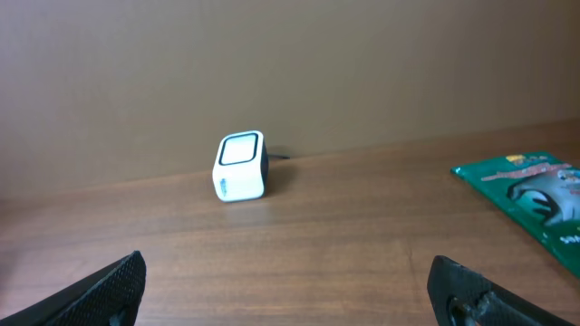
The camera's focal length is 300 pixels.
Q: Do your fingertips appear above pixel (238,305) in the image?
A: Yes.
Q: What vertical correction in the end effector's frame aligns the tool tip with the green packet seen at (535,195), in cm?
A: Down by 11.5 cm.
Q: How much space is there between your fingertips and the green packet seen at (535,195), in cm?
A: 40.5 cm.
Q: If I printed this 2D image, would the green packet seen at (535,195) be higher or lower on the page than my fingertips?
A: Higher.
